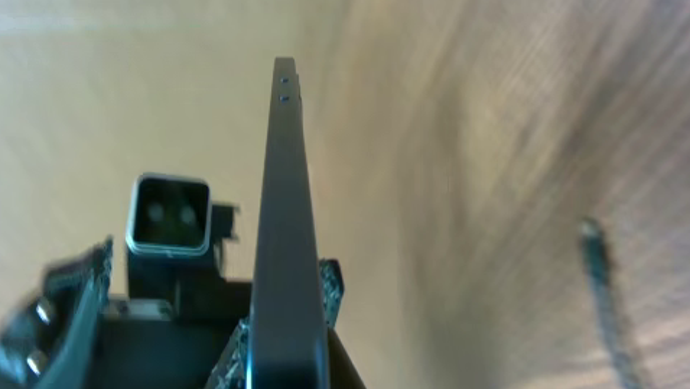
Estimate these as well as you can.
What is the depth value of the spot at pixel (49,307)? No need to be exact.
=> 19cm
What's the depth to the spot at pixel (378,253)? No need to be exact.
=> 52cm
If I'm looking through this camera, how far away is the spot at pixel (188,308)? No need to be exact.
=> 23cm
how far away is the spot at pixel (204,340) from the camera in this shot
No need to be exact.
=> 23cm
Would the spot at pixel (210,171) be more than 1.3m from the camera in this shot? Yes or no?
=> no
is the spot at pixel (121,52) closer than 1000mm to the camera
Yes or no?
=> yes
